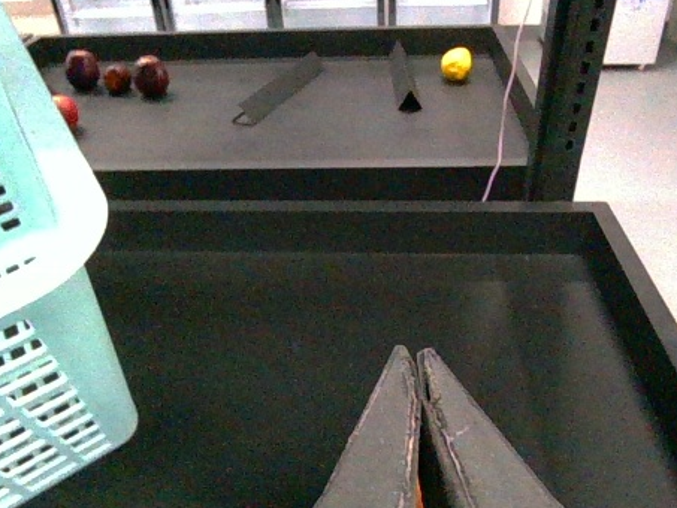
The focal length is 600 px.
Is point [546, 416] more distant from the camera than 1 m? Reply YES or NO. NO
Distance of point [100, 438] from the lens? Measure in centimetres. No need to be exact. approx. 33 cm
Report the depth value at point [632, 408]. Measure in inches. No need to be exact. approx. 23 in
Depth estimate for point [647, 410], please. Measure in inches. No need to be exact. approx. 23 in
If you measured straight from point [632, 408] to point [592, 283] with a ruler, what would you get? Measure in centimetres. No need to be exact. approx. 20 cm
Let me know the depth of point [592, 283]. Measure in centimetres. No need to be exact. approx. 75 cm
